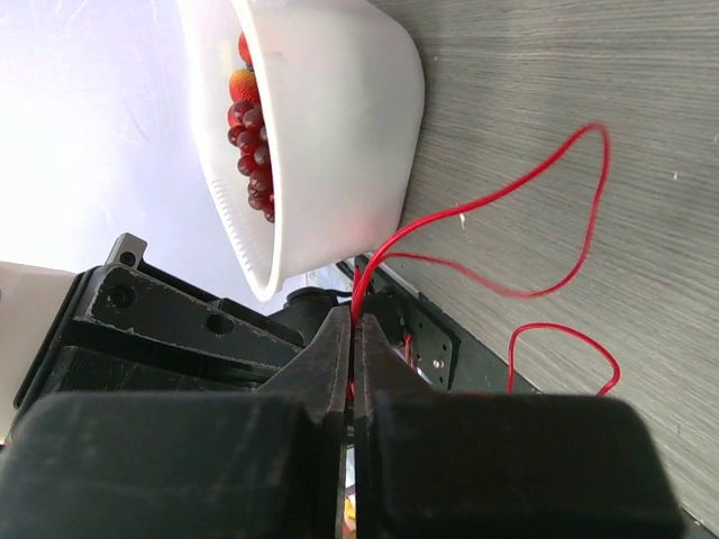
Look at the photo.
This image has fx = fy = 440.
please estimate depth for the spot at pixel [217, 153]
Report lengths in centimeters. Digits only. 58.5
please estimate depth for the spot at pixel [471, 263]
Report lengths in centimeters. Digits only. 36.1
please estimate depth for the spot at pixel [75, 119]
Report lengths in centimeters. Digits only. 52.4
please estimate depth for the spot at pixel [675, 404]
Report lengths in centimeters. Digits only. 23.2
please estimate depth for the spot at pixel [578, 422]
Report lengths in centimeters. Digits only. 3.3
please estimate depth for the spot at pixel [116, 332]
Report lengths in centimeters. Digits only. 14.0
